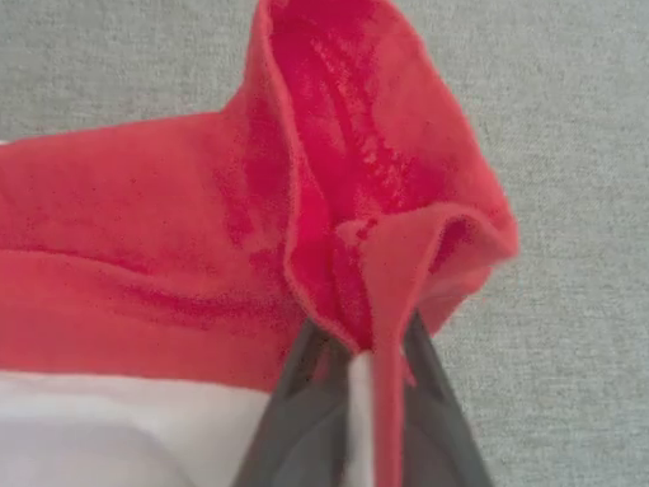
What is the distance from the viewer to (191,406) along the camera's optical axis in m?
0.138

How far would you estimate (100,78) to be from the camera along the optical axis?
7.47 inches

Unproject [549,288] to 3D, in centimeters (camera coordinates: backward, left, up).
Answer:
(-18.9, -6.9, -1.4)

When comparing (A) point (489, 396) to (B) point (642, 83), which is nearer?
(A) point (489, 396)

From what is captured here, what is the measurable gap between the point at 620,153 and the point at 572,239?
0.045 m

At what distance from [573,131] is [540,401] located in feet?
0.321

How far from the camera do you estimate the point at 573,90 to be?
0.226 m

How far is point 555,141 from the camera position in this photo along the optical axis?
0.214 m

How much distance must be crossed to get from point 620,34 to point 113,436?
23.1cm

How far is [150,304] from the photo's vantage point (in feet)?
0.486

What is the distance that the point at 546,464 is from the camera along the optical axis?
6.59 inches

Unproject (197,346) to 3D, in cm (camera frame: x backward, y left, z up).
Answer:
(-14.4, 2.9, -2.4)

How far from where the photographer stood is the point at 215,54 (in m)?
0.201

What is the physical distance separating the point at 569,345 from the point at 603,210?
51 millimetres

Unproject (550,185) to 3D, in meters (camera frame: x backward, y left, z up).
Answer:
(-0.205, -0.075, 0.019)

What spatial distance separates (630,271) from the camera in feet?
0.650

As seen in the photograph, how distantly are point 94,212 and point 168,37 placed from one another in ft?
0.250

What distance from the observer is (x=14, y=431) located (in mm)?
134

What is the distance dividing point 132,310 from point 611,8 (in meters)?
0.220
